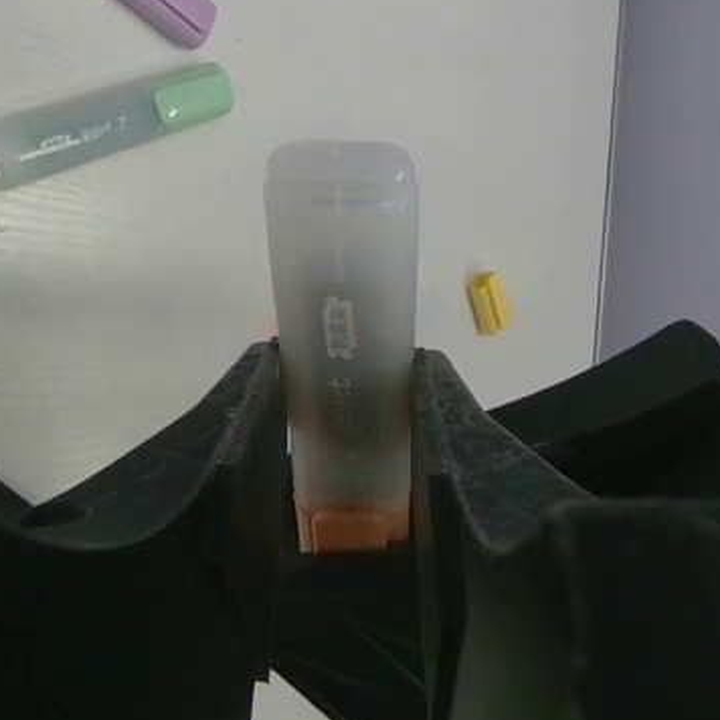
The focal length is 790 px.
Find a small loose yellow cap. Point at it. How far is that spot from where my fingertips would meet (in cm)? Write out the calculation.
Where the fingertips would meet: pixel (350, 362), depth ≈ 14.9 cm
Small loose yellow cap: pixel (488, 304), depth ≈ 52.9 cm
Forward = object depth - fingertip depth = 52.9 - 14.9 = 38.0 cm
Right of the fingertips ≈ 7.7 cm
Down from the fingertips ≈ 0.3 cm
Straight-line distance = √(forward² + right² + down²) = √(38.0² + 7.7² + 0.3²) = 38.8 cm
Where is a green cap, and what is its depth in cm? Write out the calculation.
Position in the image: (195, 96)
Opposite edges: (184, 69), (202, 121)
Size in pixels = √((202 - 184)² + (121 - 69)²) = 55 px
True size ≈ 2.2 cm
Depth = focal length × true size / size in pixels = 790 × 2.2 / 55 = 31.6 cm
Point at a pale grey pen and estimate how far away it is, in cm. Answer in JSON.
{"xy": [340, 265], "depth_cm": 11.9}
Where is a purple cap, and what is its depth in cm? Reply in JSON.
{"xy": [170, 1], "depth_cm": 32.0}
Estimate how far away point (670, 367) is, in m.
0.168
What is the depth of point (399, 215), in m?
0.116
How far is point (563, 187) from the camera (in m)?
0.634
